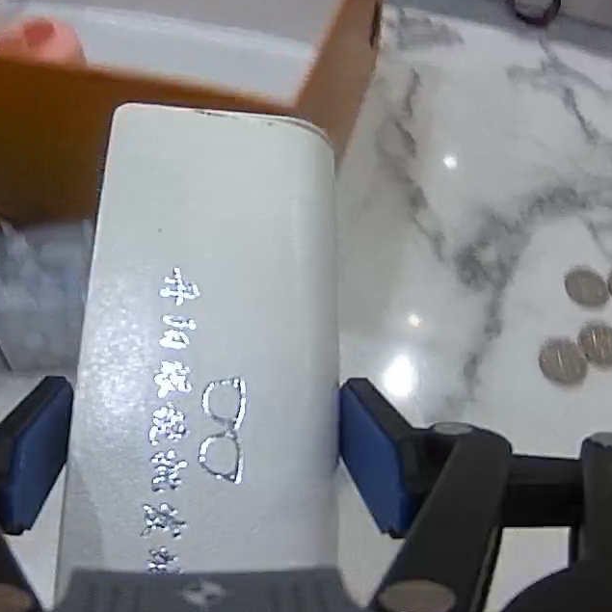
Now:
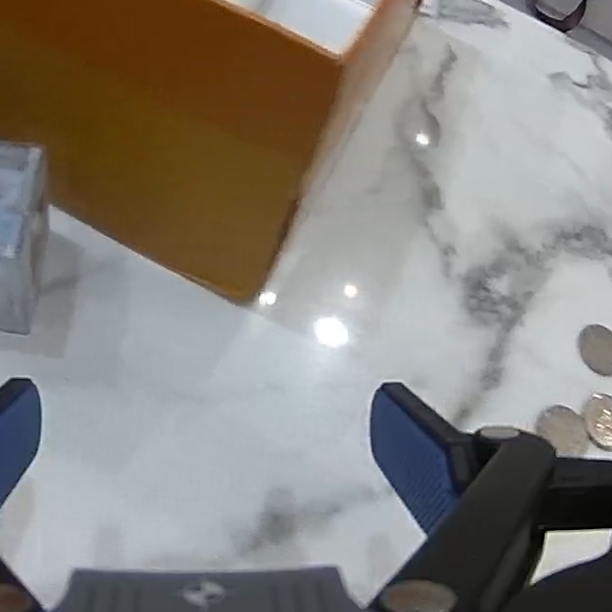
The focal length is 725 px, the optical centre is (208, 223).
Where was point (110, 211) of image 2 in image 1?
hidden
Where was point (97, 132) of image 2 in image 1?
hidden
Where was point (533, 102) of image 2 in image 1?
[493, 99]
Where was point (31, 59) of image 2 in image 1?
[70, 158]
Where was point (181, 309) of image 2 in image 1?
hidden
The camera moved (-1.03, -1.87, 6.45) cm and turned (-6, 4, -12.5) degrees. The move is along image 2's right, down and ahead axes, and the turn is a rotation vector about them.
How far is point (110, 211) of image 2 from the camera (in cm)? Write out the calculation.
Match in image 1: hidden, so can't triangulate
Depth by eye: about 25.2 cm
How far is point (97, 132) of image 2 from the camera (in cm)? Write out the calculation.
Match in image 1: hidden, so can't triangulate
Depth by eye: about 22.5 cm
